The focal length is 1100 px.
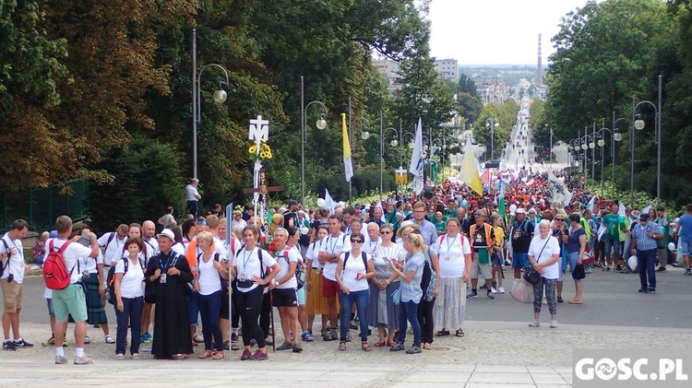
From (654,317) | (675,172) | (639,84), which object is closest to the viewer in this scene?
(654,317)

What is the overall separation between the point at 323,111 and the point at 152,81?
683 inches

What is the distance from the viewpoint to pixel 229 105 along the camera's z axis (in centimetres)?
3956

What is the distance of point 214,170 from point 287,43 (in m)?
8.30

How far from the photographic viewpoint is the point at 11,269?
47.9 ft

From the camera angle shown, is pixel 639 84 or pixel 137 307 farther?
pixel 639 84

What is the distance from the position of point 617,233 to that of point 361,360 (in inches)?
556

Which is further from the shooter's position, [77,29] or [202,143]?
[202,143]

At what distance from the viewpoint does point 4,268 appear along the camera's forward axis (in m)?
14.6

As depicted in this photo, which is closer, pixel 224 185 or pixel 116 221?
pixel 116 221

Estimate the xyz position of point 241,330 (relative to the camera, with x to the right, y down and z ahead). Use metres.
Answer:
(-1.45, 1.89, 15.21)

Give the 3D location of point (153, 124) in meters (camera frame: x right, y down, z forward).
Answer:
(-6.08, -2.19, 34.78)

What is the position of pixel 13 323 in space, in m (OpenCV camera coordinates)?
(-4.42, 1.73, 14.60)

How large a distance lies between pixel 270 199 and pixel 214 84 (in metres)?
9.51

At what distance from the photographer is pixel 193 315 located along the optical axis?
47.3 feet

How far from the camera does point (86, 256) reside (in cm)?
1314

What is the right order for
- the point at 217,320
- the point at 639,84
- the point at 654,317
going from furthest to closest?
the point at 639,84 → the point at 654,317 → the point at 217,320

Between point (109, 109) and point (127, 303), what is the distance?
1860 cm

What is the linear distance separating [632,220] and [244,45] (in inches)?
737

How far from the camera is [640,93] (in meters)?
71.8

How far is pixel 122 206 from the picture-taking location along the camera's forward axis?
3186 centimetres

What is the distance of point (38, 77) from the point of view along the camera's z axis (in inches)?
1045

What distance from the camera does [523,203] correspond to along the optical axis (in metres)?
39.4
